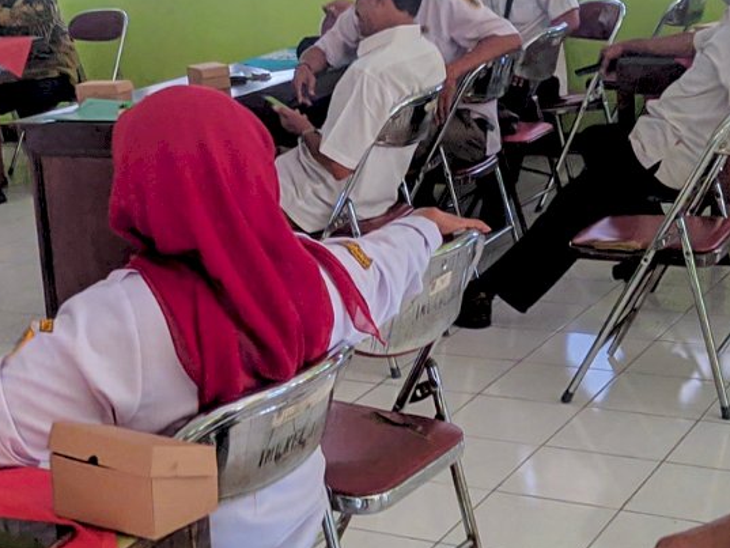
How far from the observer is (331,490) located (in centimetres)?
216

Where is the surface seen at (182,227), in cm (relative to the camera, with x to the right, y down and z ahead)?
(-23, -6, 182)

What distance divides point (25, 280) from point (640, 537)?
9.79ft

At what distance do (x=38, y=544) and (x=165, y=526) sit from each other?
0.41ft

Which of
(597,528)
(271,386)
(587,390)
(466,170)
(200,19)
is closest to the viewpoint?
(271,386)

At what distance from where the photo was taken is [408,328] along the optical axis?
2.30 metres

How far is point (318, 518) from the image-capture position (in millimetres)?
1992

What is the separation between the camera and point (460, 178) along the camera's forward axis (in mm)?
4815

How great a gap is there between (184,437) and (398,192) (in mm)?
2930

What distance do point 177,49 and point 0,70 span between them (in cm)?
145

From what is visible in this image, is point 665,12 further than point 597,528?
Yes

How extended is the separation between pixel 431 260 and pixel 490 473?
3.71 feet

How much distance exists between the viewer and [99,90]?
4846mm

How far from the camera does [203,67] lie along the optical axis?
4.75 meters

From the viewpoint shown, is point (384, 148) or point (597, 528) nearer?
point (597, 528)

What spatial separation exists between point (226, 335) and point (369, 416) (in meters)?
0.70

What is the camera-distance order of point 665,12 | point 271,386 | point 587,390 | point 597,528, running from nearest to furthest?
1. point 271,386
2. point 597,528
3. point 587,390
4. point 665,12

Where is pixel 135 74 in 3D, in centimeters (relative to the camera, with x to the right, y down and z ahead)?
(-130, -113, 801)

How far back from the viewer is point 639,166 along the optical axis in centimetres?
436

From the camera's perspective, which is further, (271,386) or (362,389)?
(362,389)

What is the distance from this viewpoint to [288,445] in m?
1.78

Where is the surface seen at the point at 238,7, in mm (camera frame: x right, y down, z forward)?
(-681, -1429, 7631)

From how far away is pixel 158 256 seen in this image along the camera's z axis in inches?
73.0
